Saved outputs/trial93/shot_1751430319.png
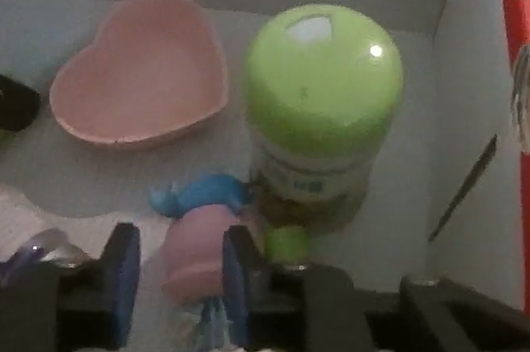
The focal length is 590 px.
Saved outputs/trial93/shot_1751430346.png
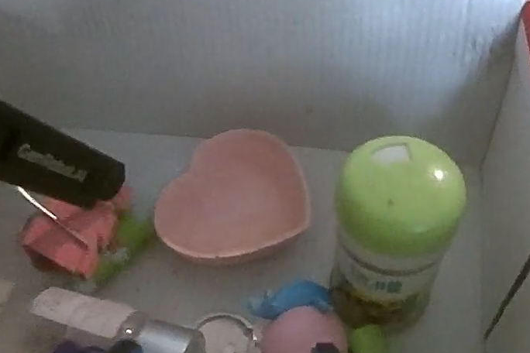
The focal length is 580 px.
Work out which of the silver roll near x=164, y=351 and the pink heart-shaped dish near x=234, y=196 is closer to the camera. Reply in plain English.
The silver roll is nearer the lens.
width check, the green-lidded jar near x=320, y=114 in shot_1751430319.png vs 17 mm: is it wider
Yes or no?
yes
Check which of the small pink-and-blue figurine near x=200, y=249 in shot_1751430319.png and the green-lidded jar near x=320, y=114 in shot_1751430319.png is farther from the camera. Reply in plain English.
Looks like the small pink-and-blue figurine.
